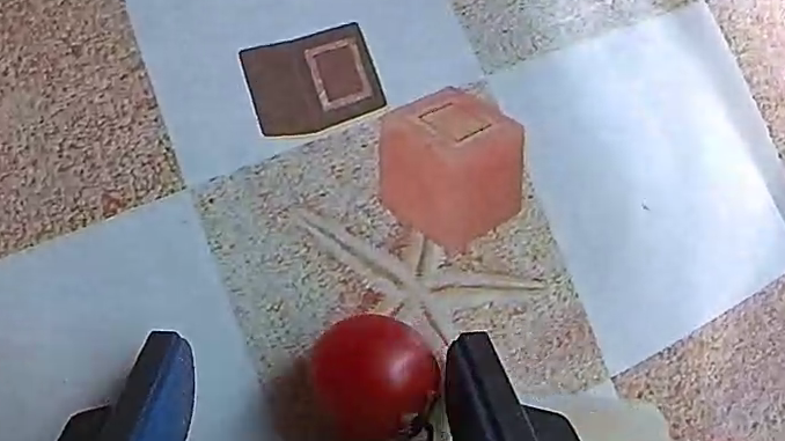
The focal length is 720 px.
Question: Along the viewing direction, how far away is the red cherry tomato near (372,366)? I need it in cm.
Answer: 11.2

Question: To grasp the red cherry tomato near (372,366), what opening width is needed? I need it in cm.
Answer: 2.0

